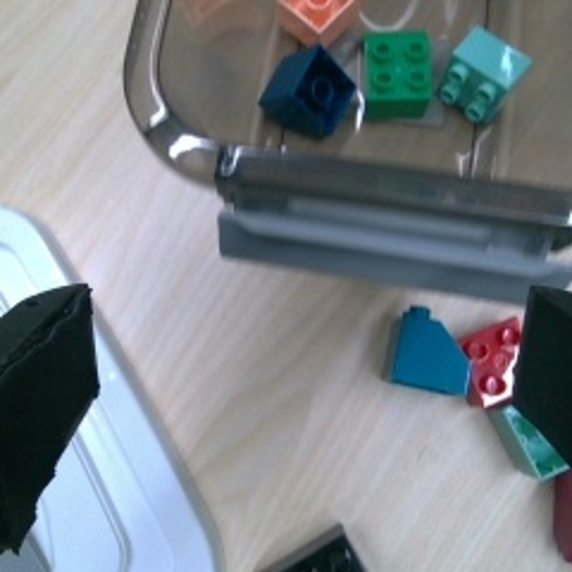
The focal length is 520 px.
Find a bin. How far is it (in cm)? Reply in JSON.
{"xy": [403, 199], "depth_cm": 13.4}
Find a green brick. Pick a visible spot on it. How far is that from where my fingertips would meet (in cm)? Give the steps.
Where the fingertips would meet: pixel (303, 320), depth ≈ 11.4 cm
Green brick: pixel (399, 75), depth ≈ 25.5 cm
Ahead = object depth - fingertip depth = 25.5 - 11.4 = 14.1 cm
Right of the fingertips ≈ 6.0 cm
Down from the fingertips ≈ -11.2 cm
Straight-line distance = √(ahead² + right² + down²) = √(14.1² + 6.0² + (-11.2)²) = 19.0 cm
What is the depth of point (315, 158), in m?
0.138
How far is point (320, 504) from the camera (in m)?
0.240
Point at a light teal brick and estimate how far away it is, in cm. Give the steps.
Location: (485, 75)
Opposite edges: (452, 57), (506, 93)
Apparent size = √((506 - 452)² + (93 - 57)²) = 65 px
Physical size ≈ 3.0 cm
Distance = focal length · physical size / apparent size = 520 · 3.0 / 65 = 24.0 cm
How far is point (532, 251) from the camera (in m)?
0.130
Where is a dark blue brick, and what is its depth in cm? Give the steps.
Location: (308, 94)
Opposite edges: (291, 129), (328, 54)
Apparent size = √((328 - 291)² + (129 - 54)²) = 84 px
Physical size ≈ 4.0 cm
Distance = focal length · physical size / apparent size = 520 · 4.0 / 84 = 24.8 cm
